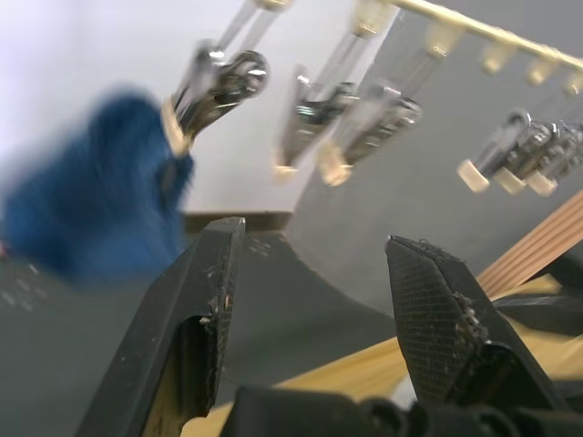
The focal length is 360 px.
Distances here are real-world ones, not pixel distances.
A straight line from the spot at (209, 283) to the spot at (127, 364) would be 0.019 metres long.
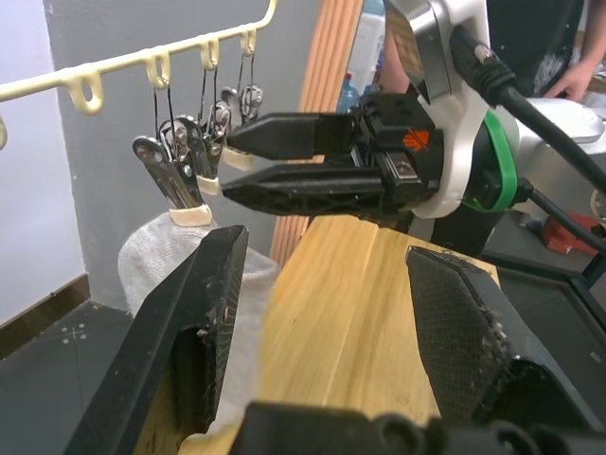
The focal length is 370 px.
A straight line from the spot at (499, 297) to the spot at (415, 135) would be 0.106 metres long.
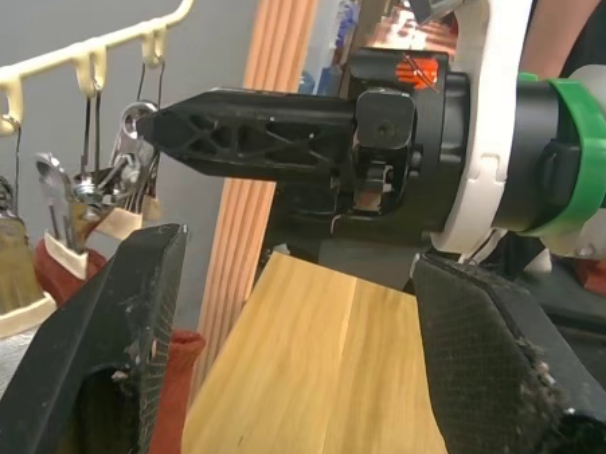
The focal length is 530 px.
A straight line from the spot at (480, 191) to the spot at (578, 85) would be 0.043 metres long.
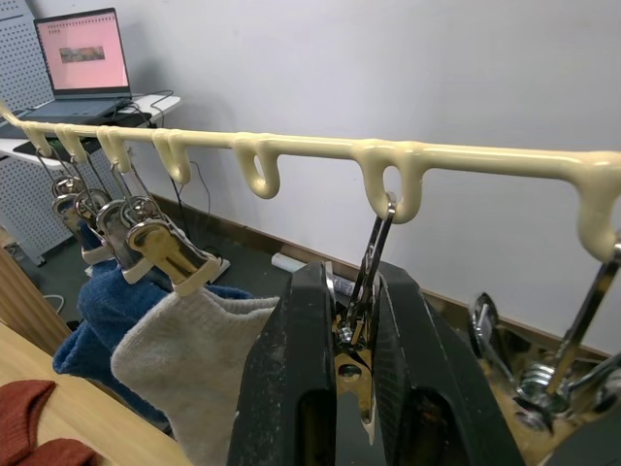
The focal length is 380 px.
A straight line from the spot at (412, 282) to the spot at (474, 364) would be 0.023 metres long.
